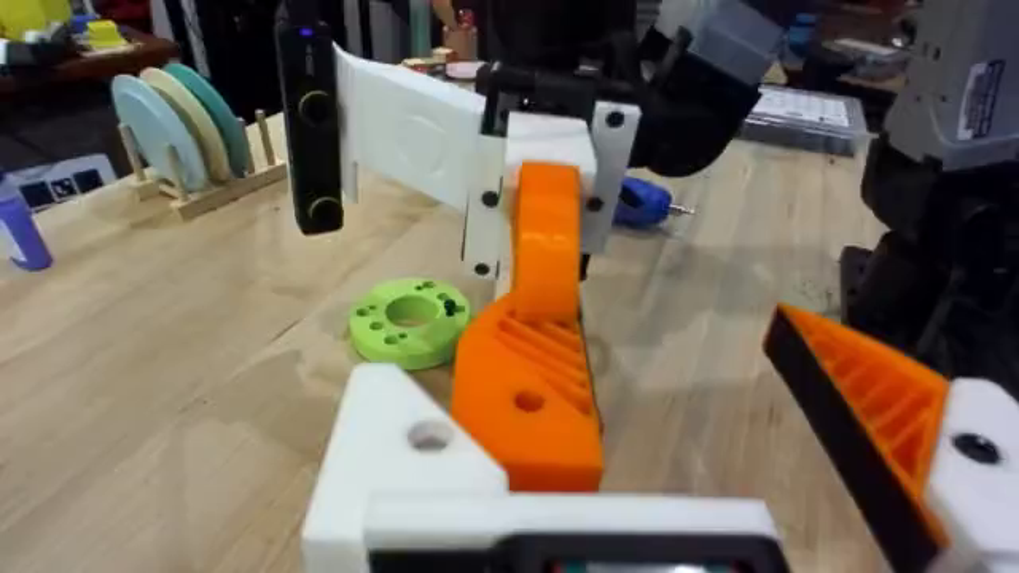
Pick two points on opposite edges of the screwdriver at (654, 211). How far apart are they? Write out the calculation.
True span ≈ 3.9 cm
Opposite edges: (651, 227), (661, 187)
Span in the image = sqrt((661 - 651)^2 + (227 - 187)^2) = 41 px
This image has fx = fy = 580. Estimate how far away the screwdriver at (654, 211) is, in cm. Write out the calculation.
Distance from the camera = focal length * true span / span in the image = 580 * 3.9 / 41 = 55.2 cm
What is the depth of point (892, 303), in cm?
41.5
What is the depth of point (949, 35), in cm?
31.3
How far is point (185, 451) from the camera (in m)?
0.339
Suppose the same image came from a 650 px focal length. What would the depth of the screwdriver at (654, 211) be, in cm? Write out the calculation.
Distance from the camera = focal length * true span / span in the image = 650 * 3.9 / 41 = 61.8 cm
